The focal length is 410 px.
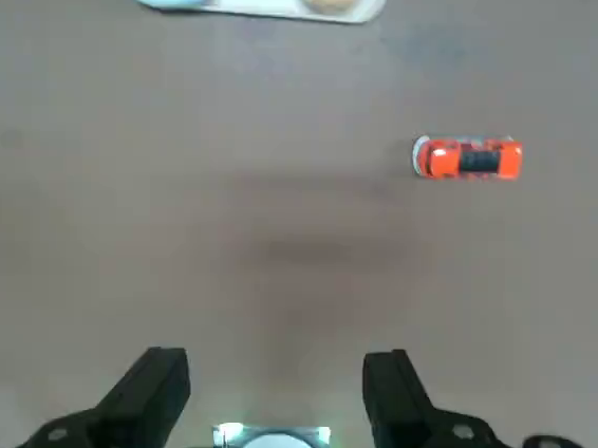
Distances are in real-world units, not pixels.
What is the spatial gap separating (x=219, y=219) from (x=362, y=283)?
8.82 inches

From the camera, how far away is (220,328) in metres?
0.62

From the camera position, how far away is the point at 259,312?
1.996ft

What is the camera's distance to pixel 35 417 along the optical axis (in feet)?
2.23

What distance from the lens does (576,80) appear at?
0.50 metres

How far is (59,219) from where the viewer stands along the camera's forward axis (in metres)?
0.57

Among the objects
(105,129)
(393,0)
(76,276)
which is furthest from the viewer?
(76,276)

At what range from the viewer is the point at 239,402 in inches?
25.88

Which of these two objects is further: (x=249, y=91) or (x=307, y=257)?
(x=307, y=257)

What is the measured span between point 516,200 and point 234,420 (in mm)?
550

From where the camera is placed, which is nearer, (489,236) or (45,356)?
(489,236)

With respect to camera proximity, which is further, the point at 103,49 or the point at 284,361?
the point at 284,361

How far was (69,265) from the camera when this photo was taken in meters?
0.59

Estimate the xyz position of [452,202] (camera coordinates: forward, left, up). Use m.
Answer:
(0.552, -0.209, 0.029)

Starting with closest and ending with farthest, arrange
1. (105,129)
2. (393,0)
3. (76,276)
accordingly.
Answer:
(393,0) < (105,129) < (76,276)

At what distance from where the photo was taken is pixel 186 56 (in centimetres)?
51.1

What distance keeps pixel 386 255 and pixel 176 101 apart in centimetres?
34.8

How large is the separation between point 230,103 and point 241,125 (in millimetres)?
30

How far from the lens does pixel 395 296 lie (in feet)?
1.95

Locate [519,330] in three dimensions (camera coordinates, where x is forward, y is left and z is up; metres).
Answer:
(0.605, -0.332, -0.160)

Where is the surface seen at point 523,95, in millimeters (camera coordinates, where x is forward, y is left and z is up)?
(511, -284, 163)

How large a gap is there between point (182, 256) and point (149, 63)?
0.845 feet

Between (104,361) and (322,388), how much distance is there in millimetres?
347
